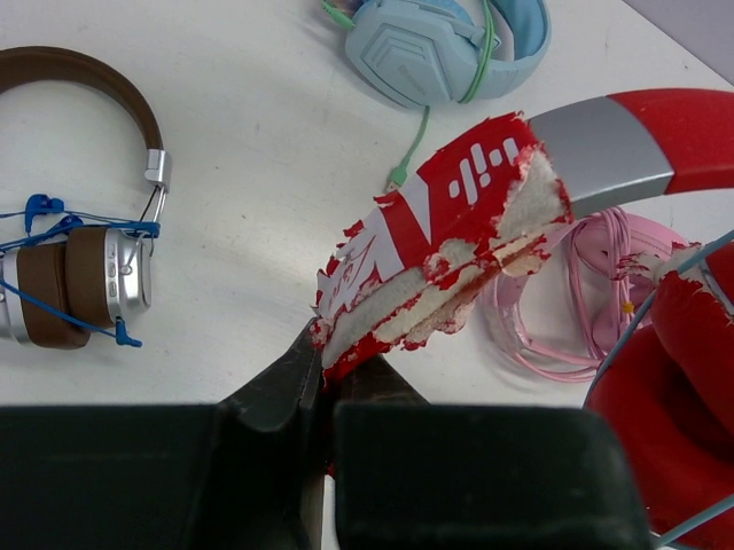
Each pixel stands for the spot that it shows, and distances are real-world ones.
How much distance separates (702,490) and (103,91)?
0.431m

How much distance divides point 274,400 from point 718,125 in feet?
0.276

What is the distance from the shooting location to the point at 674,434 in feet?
0.444

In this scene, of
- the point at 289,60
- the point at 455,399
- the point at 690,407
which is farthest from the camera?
the point at 455,399

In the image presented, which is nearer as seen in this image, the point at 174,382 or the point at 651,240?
the point at 174,382

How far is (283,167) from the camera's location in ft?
1.339

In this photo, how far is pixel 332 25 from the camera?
1.399 ft

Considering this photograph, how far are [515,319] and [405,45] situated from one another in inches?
10.43

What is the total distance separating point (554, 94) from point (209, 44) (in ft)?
1.220

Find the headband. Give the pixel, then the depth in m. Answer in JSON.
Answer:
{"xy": [459, 218], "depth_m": 0.071}

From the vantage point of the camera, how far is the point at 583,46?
523 millimetres

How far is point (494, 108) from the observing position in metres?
0.481

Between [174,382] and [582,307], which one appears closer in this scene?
[174,382]

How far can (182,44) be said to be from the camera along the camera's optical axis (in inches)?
15.09

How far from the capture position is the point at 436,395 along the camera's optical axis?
44.9 centimetres

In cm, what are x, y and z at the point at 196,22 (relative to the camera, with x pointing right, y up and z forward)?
(-14.1, 22.4, 38.7)

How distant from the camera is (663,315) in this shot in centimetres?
12.9

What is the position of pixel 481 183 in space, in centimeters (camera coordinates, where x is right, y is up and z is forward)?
(1.9, 1.5, 7.0)
